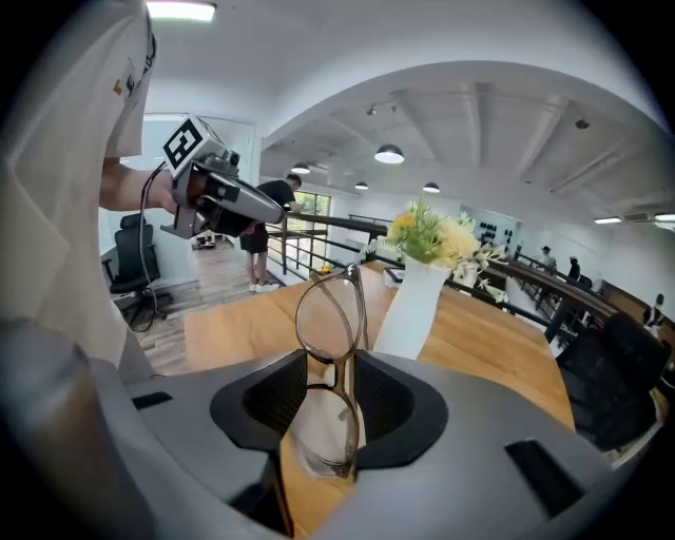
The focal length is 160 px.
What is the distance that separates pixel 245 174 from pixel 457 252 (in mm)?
2759

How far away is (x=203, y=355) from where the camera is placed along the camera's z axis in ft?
0.84

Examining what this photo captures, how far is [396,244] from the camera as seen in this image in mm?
273

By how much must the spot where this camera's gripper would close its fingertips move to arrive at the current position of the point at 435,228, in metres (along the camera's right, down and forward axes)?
(0.141, -0.111, 0.089)

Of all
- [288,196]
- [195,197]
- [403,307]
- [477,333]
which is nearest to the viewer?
[195,197]

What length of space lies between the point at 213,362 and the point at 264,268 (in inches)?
65.50

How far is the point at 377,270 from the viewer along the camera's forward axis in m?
0.85

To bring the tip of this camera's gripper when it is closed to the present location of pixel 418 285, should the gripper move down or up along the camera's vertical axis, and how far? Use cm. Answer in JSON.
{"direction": "up", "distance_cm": 3.1}

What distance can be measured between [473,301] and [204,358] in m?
0.99

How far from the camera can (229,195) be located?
16.2 centimetres

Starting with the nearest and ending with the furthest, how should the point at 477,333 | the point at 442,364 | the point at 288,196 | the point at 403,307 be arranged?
the point at 403,307 < the point at 442,364 < the point at 477,333 < the point at 288,196

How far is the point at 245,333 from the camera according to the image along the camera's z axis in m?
0.34

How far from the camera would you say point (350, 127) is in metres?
3.21

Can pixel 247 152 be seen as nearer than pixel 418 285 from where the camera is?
No

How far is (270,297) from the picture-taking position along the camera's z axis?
50.0 centimetres

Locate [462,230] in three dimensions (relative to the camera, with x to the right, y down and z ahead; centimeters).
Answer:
(18.4, -5.9, 19.6)

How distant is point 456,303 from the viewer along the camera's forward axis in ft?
1.92

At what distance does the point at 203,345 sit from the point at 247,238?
1.51 meters

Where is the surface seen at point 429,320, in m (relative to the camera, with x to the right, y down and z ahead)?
(0.155, 0.083, 0.239)

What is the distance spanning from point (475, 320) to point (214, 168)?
2.666 feet

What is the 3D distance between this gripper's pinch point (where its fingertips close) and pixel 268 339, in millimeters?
302

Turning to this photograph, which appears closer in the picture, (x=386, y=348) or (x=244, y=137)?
(x=386, y=348)

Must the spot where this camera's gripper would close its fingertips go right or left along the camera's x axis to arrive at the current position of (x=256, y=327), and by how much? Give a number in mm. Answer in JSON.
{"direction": "left", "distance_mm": 197}

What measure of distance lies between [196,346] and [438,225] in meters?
0.52

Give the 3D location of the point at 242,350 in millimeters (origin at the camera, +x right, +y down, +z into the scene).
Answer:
(-206, 175, 296)

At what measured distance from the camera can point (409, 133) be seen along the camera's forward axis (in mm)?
3094
